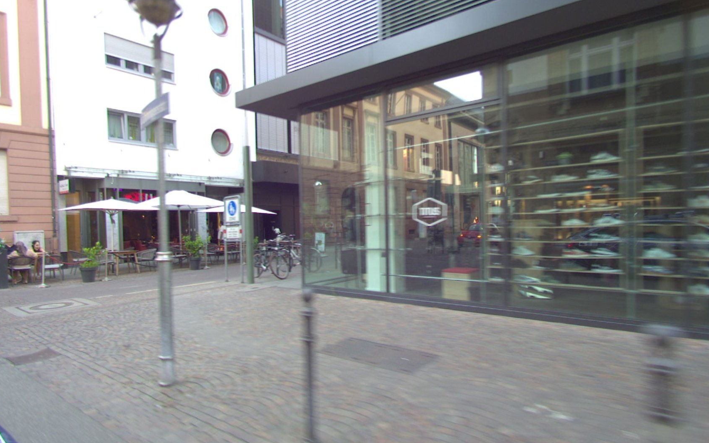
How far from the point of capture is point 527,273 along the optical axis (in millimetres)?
6089

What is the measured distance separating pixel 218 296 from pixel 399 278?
3766 millimetres

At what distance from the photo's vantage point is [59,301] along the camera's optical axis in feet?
28.5

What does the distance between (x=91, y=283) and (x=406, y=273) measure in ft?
31.4

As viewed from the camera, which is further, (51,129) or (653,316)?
(51,129)

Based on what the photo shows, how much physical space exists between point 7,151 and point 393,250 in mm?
13839

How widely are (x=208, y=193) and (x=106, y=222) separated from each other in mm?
5805

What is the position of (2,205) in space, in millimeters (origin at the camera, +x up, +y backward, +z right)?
(530, -13446, -11772)

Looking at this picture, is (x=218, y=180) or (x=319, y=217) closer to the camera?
(x=218, y=180)

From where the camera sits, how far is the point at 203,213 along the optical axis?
57.4 feet

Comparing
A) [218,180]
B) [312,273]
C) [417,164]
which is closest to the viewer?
[417,164]

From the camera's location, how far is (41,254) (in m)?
12.3

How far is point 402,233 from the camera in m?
7.95

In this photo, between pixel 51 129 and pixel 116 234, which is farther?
pixel 116 234

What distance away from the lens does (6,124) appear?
44.2 feet

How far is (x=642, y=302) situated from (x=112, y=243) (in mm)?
16964

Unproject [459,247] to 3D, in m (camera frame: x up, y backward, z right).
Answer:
(-0.64, -10.93, 2.68)

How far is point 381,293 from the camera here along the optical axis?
773 centimetres

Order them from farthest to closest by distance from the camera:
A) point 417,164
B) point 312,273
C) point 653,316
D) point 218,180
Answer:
point 218,180
point 312,273
point 417,164
point 653,316

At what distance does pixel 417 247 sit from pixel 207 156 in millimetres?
14994

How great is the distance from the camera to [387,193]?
7918 mm

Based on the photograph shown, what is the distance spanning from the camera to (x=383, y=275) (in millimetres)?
7627

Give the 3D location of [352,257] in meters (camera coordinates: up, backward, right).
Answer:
(-0.69, -8.30, -0.04)
